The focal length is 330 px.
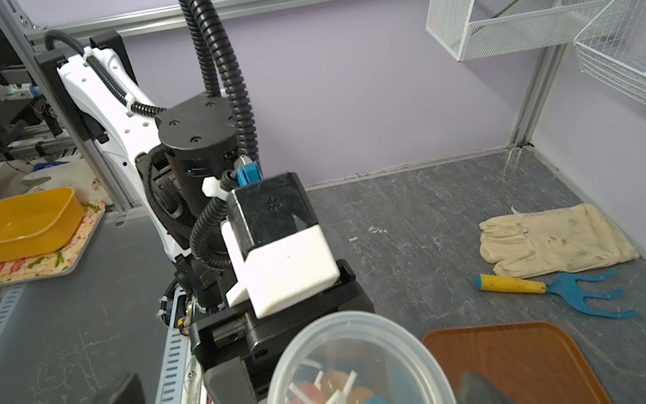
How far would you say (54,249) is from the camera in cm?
69.5

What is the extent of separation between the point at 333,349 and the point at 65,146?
121.7cm

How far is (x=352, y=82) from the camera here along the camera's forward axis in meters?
0.72

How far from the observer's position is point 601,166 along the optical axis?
0.70m

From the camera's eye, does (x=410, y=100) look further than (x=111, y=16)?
Yes

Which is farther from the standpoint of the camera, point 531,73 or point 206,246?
point 531,73

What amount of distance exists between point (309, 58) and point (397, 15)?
184 millimetres

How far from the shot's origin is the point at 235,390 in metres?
0.16

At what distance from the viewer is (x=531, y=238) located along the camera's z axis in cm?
65.1

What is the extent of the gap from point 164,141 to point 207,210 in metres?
0.06

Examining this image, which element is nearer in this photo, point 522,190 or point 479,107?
point 522,190

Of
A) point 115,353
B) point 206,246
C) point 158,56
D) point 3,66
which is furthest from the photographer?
point 3,66

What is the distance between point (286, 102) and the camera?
28.28 inches

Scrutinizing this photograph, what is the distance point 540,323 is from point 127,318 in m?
0.70

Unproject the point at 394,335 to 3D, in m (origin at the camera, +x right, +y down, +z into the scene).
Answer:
(0.024, 0.043, 0.116)

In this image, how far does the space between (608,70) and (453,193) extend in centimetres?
32.0

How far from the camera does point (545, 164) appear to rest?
0.81 metres

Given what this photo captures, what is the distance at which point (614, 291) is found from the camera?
57.7 centimetres

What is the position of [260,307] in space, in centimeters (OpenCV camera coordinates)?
(-2.5, 3.8, 12.8)

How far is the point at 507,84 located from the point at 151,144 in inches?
31.06

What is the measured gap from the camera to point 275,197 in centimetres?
14.4

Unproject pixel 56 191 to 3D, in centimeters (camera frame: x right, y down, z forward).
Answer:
(-64.9, -2.4, 75.8)

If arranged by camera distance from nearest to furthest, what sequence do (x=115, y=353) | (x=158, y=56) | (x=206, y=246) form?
(x=206, y=246) → (x=115, y=353) → (x=158, y=56)
